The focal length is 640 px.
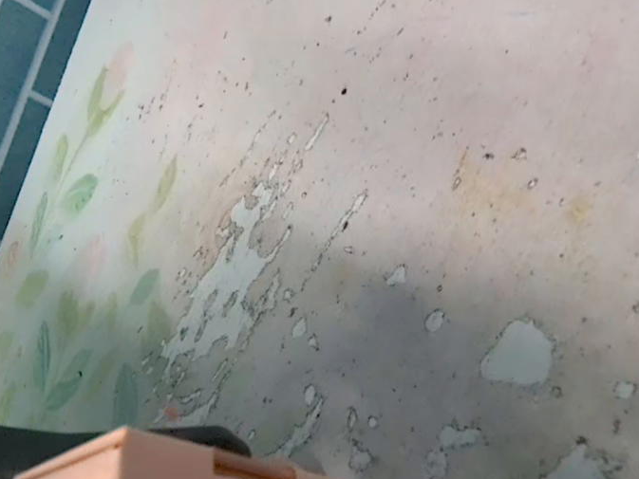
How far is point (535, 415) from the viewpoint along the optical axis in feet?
0.522

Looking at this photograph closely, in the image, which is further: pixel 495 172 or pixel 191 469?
pixel 495 172

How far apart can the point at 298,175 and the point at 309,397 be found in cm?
9.0

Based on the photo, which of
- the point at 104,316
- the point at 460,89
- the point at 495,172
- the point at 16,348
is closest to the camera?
the point at 495,172

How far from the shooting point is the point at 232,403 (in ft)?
0.847

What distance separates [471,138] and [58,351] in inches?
11.86

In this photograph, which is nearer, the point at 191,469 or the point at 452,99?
the point at 191,469

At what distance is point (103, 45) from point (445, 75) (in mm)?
348

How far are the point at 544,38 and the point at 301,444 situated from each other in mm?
148

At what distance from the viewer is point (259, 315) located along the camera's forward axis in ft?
0.861

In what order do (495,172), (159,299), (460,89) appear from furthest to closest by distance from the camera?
1. (159,299)
2. (460,89)
3. (495,172)

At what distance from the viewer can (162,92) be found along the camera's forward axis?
0.400m

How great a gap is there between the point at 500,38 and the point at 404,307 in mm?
88

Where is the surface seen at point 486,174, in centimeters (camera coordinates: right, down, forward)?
(5.3, -1.8, 19.7)

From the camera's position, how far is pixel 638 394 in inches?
5.56

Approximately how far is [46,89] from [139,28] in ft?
0.642

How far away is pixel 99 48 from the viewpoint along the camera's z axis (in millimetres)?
509

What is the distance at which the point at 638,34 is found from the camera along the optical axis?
17.3cm

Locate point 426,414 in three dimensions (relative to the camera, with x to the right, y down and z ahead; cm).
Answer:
(3.3, 4.9, 18.5)

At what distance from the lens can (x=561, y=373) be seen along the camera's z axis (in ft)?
0.516

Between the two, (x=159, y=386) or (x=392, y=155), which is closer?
(x=392, y=155)

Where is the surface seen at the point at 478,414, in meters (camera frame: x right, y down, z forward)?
(0.045, 0.046, 0.172)

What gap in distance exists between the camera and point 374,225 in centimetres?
22.8
